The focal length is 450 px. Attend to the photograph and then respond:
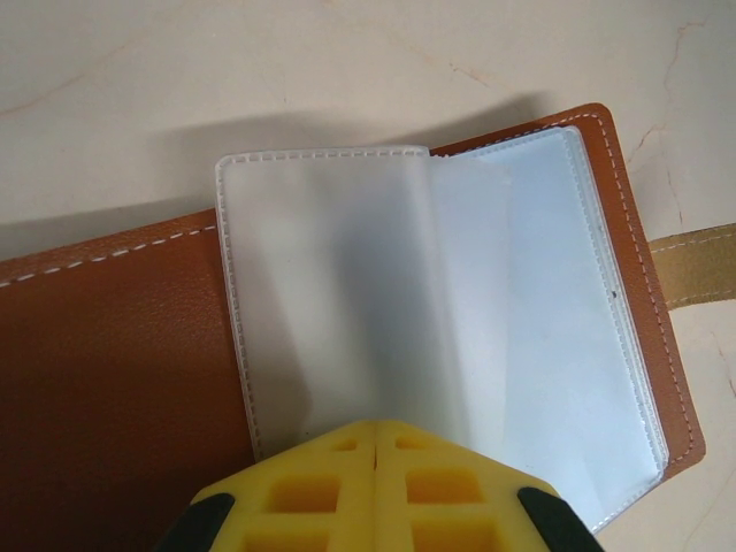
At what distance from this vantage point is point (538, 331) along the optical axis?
4.10 inches

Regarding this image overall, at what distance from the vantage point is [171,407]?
0.244 feet

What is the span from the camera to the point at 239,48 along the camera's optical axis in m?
0.089

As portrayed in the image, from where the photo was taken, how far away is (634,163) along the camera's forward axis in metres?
0.155

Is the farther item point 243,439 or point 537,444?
point 537,444

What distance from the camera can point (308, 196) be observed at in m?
0.082

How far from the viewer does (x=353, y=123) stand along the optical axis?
101mm

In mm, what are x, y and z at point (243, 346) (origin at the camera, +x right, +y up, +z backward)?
(-22, -12, -79)

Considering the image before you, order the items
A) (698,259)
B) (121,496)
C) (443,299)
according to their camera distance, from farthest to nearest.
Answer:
(698,259), (443,299), (121,496)

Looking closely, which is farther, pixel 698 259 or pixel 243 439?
pixel 698 259

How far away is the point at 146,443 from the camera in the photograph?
7.2 cm

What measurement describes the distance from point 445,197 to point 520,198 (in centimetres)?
2.1

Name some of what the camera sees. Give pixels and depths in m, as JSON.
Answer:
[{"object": "open wallet", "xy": [116, 381], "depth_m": 0.071}]

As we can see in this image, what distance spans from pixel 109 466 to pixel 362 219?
0.191ft

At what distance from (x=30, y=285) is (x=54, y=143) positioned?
0.024m

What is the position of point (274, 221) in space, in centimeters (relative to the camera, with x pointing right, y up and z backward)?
(-1.7, 1.0, -8.1)

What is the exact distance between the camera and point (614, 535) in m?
0.136

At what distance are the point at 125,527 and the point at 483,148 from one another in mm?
98
